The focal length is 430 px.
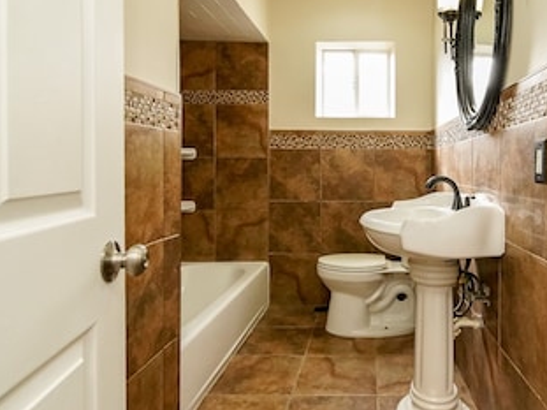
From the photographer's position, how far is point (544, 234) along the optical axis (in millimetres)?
1002

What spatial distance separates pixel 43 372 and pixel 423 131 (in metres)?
2.59

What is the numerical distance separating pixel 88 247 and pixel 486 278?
4.24 ft

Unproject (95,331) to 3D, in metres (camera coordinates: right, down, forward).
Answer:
(-0.26, 0.20, 0.81)

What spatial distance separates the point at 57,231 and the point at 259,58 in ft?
8.18

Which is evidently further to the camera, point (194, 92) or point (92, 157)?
point (194, 92)

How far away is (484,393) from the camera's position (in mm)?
1551

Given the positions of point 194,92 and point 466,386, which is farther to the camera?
point 194,92

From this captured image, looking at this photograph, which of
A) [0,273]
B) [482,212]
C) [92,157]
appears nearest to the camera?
[0,273]

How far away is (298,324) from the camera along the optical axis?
9.37ft

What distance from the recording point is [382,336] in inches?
97.8

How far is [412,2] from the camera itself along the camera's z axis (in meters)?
2.71

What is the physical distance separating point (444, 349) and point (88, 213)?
1.33m

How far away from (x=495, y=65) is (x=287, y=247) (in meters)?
2.00

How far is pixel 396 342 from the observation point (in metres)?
2.41

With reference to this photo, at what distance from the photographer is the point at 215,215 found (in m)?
3.09

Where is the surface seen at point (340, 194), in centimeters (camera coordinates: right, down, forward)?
(48, -8, 294)

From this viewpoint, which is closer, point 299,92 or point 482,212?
point 482,212

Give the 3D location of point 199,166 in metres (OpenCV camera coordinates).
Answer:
(-0.43, -0.27, 3.08)

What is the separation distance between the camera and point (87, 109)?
30.0 inches

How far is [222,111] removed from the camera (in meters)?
3.05

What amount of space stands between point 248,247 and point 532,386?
2.16 meters

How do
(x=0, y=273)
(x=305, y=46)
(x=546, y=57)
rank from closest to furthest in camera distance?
(x=0, y=273) < (x=546, y=57) < (x=305, y=46)
